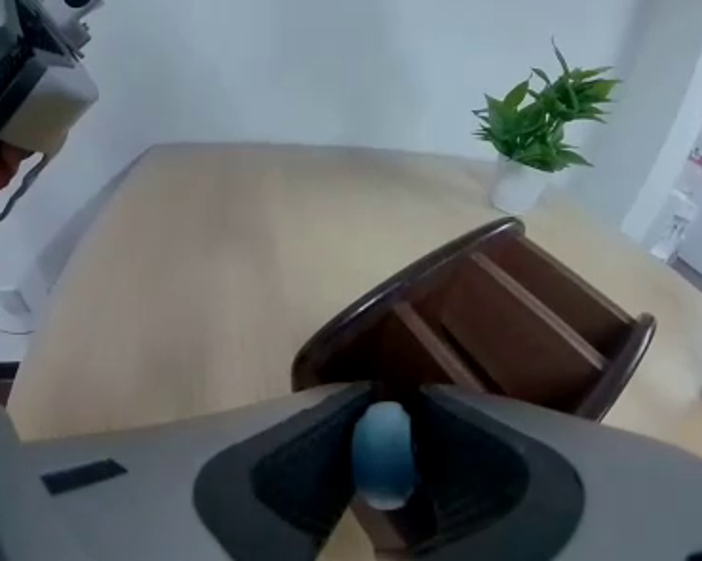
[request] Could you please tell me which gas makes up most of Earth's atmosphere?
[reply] Nitrogen gas
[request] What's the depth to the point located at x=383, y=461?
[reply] Maybe 94 mm.
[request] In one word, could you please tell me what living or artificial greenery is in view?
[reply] Plant
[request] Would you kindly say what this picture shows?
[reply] The picture shows a gripper's view of a light wooden table with a dark brown compartmented wooden item and a potted green plant on it.
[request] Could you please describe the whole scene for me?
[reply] A dark brown wooden piece with open compartments lies at an angle on a light wooden table, with a green plant in a white pot behind it. In the foreground, a grey and black gripper is seen with a rounded blue object between its jaws. The wall behind the table is pale, and part of another device shows at the upper left.
